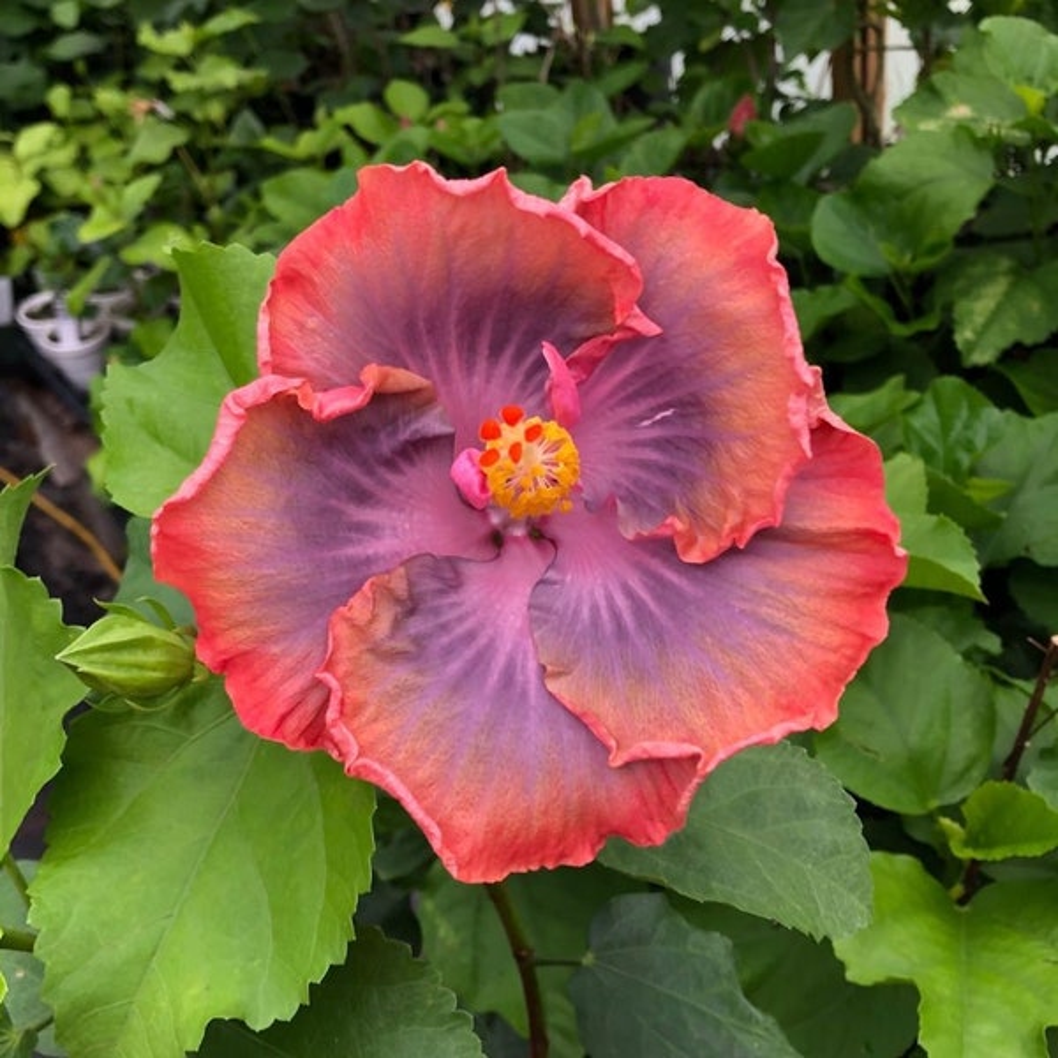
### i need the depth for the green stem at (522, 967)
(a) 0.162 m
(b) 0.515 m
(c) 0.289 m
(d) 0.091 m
b

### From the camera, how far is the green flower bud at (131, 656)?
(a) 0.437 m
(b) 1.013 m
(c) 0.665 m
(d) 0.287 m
a

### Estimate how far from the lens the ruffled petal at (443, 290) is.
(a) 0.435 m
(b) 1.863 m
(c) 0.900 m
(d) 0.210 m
a

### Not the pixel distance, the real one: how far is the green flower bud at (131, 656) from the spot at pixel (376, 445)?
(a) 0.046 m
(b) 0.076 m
b

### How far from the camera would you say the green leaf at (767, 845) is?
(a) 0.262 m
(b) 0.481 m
b

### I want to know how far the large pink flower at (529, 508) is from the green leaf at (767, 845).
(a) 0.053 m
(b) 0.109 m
b

